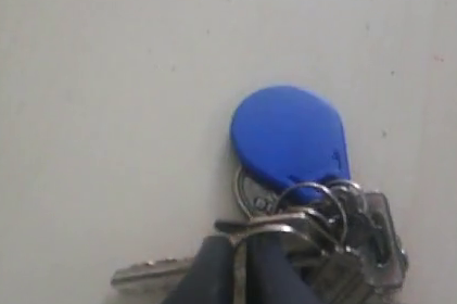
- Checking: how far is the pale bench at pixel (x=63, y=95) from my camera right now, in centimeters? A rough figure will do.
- 16cm.
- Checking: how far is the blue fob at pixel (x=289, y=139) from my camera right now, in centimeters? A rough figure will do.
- 14cm.
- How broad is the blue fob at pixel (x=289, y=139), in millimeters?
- 31mm.
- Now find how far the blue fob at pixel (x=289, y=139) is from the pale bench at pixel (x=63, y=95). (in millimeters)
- 68mm.
